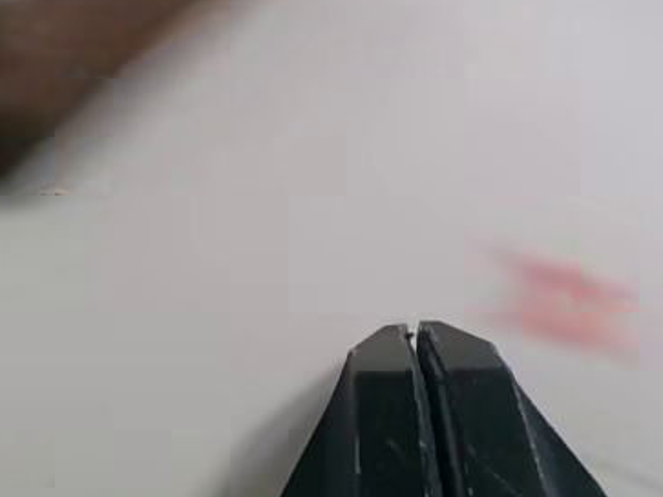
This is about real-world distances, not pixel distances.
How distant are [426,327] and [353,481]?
0.04 m

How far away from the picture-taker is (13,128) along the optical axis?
11.5cm

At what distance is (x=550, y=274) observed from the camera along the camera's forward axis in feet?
0.38

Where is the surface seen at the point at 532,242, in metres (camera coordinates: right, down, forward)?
(0.034, -0.001, 0.120)

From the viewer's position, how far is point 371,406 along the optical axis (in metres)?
0.07

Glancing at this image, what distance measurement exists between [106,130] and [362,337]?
2.36 inches

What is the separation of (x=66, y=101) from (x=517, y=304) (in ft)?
0.27

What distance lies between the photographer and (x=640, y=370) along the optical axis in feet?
0.33

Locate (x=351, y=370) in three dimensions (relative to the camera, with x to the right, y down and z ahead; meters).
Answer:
(0.002, 0.014, 0.082)

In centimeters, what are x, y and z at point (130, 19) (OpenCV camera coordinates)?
(-3.7, -4.2, 13.4)

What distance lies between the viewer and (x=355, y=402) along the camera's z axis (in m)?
0.07

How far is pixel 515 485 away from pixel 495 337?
0.04 metres

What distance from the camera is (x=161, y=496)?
0.285ft

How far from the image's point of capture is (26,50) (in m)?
0.12

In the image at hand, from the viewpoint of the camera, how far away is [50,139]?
0.12 metres

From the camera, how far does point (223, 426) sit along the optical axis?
0.305 ft
